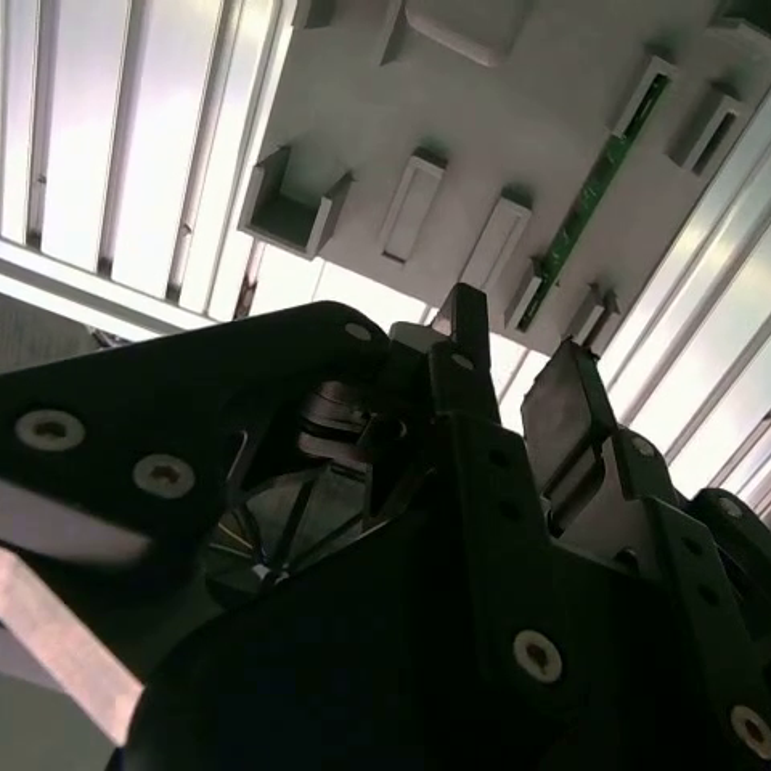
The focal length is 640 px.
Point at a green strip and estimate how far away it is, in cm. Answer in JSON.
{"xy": [609, 161], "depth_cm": 29.4}
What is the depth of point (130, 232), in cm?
34.8
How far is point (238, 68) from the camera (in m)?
0.302
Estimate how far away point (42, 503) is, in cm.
6.2
